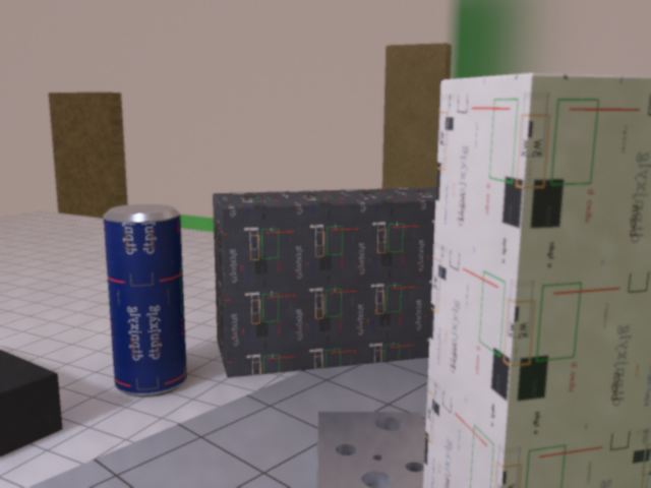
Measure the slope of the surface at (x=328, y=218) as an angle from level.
90°

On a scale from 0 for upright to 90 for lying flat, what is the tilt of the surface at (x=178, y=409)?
90°

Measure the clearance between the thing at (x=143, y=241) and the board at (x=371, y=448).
12.0 centimetres

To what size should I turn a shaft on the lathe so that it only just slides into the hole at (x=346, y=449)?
1.2 centimetres

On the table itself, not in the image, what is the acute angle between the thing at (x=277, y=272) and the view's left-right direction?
15°

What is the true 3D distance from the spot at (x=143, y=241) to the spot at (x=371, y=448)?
20.3 centimetres

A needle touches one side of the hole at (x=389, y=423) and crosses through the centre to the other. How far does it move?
1.7 centimetres

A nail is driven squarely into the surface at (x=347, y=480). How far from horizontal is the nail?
90°

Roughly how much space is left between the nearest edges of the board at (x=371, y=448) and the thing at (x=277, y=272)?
9.9 centimetres

